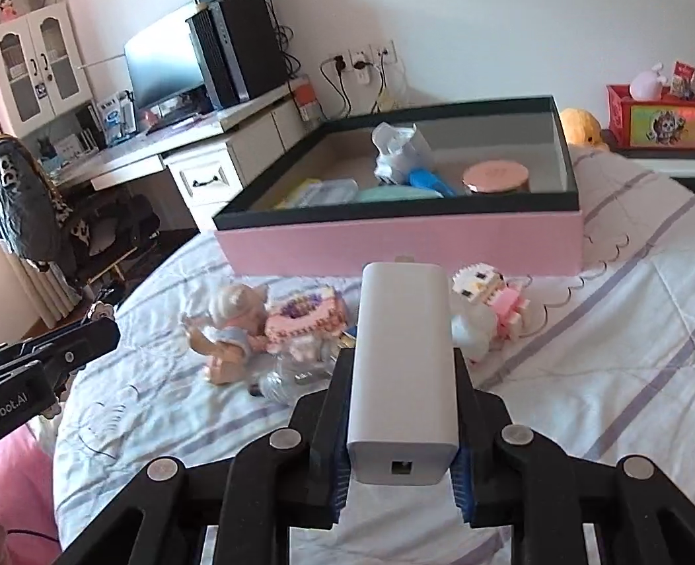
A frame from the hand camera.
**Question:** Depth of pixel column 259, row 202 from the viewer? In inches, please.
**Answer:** Approximately 14.7 inches.

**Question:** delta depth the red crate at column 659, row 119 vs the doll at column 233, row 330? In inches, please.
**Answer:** Approximately 23.8 inches.

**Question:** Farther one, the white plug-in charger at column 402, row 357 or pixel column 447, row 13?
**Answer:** Pixel column 447, row 13.

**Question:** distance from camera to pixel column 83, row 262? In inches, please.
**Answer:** Approximately 61.0 inches.

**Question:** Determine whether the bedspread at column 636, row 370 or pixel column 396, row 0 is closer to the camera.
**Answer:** The bedspread at column 636, row 370.

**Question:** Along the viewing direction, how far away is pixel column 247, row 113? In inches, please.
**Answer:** Approximately 45.2 inches.

